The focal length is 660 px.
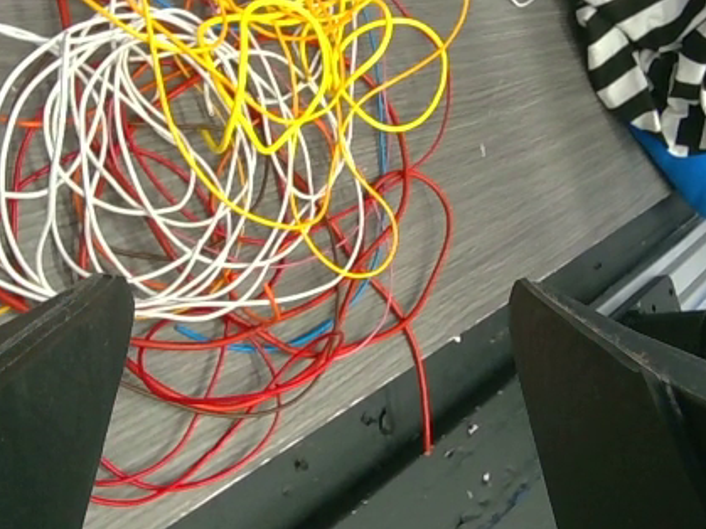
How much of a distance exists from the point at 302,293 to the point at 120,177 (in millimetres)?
90

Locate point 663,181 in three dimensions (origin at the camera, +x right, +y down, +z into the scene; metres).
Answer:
(0.287, -0.078, 0.614)

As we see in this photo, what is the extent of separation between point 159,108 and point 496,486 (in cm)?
27.5

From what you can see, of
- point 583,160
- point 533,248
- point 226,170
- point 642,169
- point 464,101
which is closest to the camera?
point 226,170

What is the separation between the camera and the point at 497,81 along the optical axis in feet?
1.474

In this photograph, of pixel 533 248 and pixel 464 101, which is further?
pixel 533 248

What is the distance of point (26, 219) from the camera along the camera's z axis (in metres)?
0.228

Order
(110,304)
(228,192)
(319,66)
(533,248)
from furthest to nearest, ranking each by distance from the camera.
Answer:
(533,248)
(319,66)
(228,192)
(110,304)

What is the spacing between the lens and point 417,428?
37.4cm

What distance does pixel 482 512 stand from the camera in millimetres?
375

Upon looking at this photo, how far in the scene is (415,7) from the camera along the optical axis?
0.397m

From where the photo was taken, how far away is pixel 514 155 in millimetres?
450

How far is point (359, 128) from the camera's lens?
1.140 feet

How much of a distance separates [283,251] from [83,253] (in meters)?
0.086

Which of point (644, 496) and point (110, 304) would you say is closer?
point (644, 496)

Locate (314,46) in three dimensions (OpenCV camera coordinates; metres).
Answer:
(-0.020, -0.111, 0.330)

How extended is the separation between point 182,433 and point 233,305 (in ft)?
0.176

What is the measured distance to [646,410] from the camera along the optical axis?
0.090m

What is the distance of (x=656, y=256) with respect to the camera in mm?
590

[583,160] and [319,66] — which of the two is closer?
[319,66]

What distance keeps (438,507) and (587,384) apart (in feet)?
0.876

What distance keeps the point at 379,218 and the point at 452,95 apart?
4.50 inches

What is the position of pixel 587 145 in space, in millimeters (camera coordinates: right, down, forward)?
(186, -95, 524)
